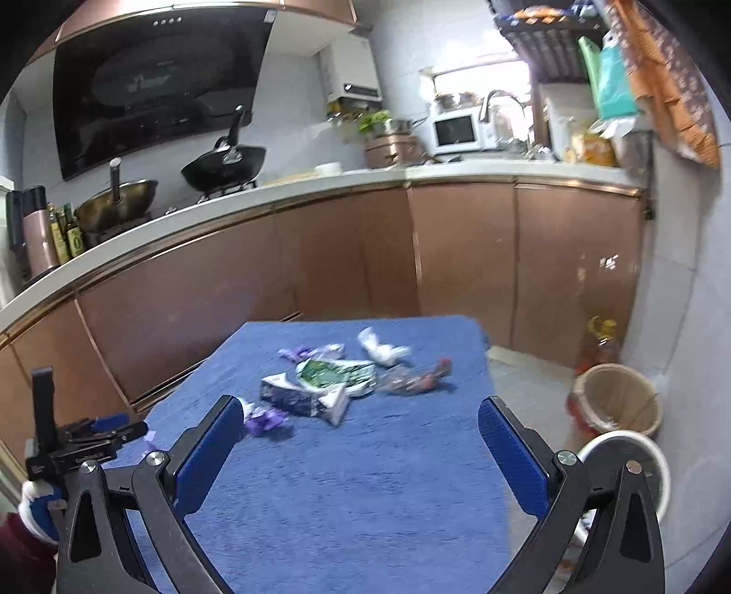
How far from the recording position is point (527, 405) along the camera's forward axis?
2.787 ft

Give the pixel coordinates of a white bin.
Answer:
[639, 461]

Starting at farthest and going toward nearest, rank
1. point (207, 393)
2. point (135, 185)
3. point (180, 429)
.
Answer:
point (135, 185) > point (207, 393) > point (180, 429)

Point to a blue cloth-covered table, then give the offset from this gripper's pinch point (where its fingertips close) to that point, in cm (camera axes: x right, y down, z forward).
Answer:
[366,479], offset (0.5, 14.7, 15.2)

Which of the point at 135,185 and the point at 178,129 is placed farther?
the point at 178,129

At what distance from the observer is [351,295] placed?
0.98 metres

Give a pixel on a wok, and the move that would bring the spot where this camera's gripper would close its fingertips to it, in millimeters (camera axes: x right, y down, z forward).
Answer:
(223, 168), offset (-444, -513, 604)

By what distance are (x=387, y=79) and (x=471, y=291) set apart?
147.8 centimetres

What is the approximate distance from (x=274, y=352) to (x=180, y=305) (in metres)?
0.28

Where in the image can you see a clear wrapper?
(411, 378)

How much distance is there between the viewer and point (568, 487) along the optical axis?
0.05 m

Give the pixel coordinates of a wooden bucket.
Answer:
(616, 403)

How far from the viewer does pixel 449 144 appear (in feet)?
4.27

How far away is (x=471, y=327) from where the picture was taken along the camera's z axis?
0.52 meters

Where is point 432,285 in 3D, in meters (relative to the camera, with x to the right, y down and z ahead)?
(0.310, -0.136, 1.183)

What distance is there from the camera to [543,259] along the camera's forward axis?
784 mm

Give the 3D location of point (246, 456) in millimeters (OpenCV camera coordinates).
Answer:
(-157, 191, 330)

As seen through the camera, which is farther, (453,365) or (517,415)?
(517,415)

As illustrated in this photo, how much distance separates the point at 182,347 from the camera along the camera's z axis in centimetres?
60.8

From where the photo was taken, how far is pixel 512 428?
0.08m

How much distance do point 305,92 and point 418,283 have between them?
4.028 feet

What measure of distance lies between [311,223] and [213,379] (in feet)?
1.72

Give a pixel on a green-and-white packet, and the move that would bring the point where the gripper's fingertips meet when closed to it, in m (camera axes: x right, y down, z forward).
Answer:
(333, 372), offset (-0.046, 0.053, 0.323)
